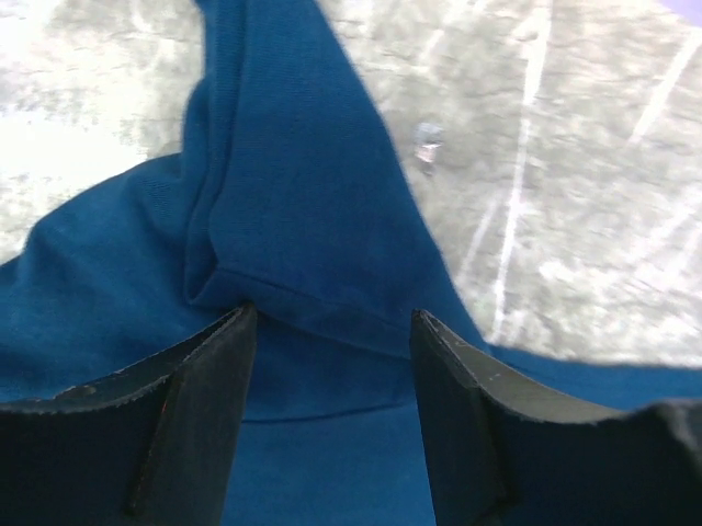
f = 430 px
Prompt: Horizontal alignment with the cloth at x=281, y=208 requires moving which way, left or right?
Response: left

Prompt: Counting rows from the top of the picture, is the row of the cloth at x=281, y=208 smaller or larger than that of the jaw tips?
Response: smaller

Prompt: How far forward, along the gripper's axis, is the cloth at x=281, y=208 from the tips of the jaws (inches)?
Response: 1.1

